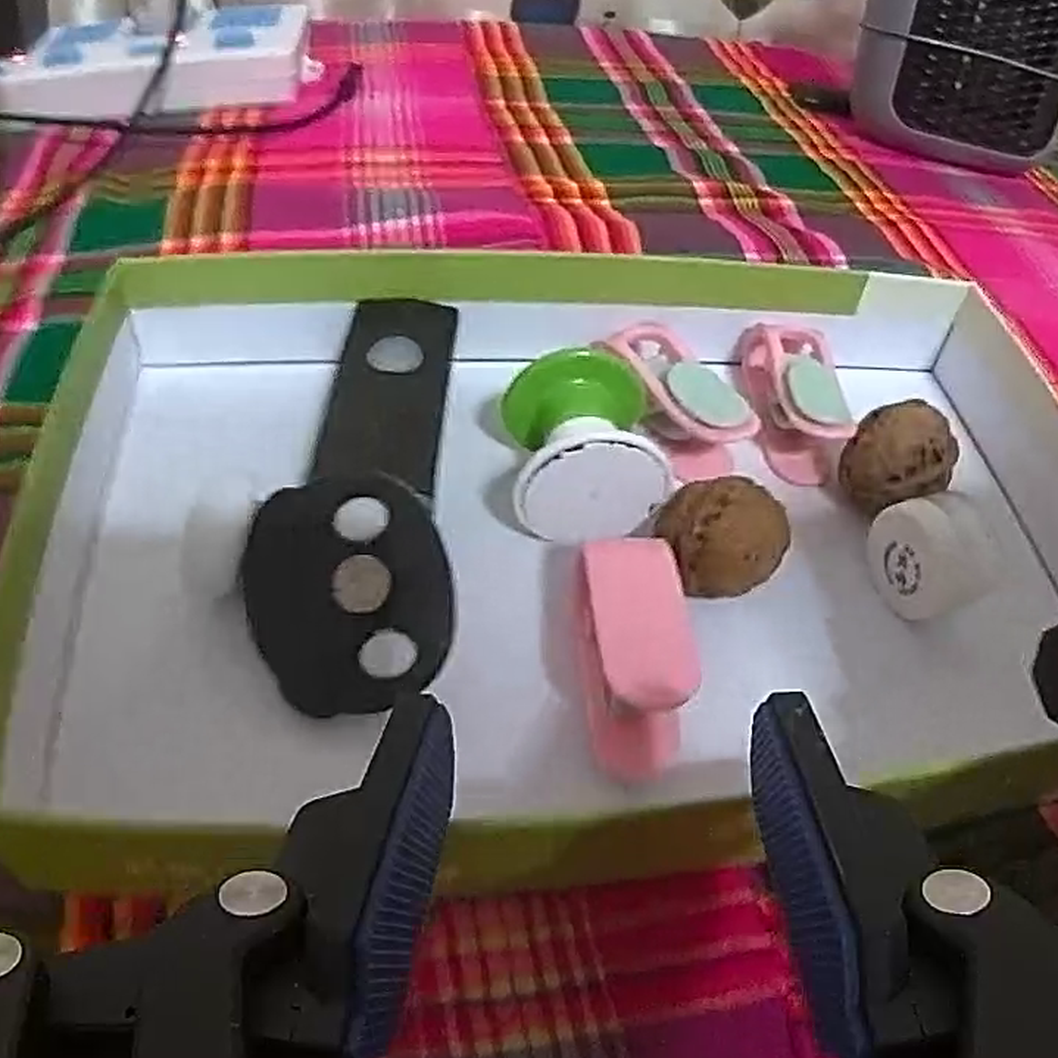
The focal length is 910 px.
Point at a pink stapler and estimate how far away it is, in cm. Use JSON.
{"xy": [637, 646], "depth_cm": 15.8}
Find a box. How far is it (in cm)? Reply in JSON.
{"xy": [130, 746], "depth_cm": 15.1}
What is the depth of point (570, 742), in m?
0.169
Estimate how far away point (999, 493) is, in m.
0.237
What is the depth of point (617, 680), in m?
0.152
